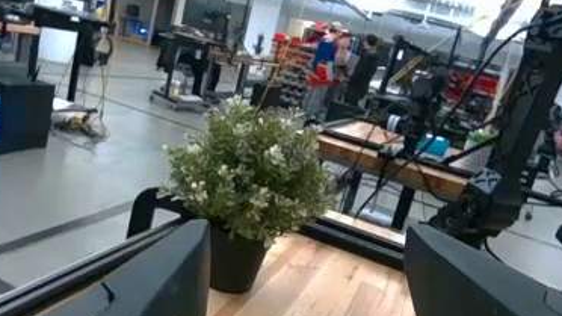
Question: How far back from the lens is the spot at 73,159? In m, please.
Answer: 3.387 meters

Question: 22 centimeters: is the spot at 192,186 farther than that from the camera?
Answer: Yes

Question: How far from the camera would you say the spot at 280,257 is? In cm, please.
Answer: 69.6 centimeters

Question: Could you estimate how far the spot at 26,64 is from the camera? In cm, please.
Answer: 357.2 centimeters

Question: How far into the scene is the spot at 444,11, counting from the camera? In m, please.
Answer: 4.777 meters

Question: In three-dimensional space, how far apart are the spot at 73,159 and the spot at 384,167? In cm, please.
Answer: 248.8 centimeters

